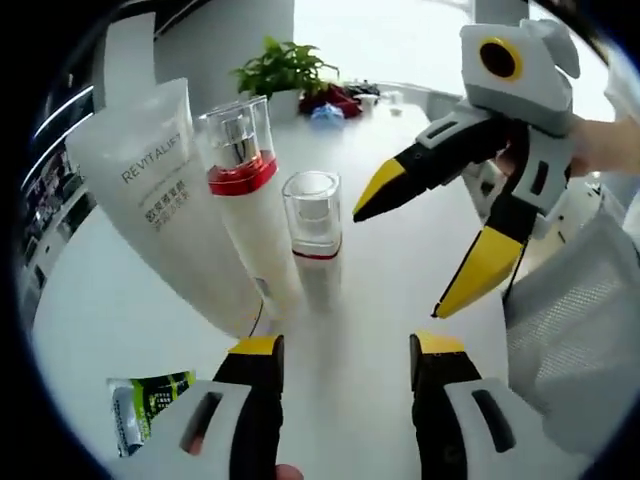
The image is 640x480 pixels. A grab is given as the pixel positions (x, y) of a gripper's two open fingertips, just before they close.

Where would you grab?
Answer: [[288, 259], [343, 207]]

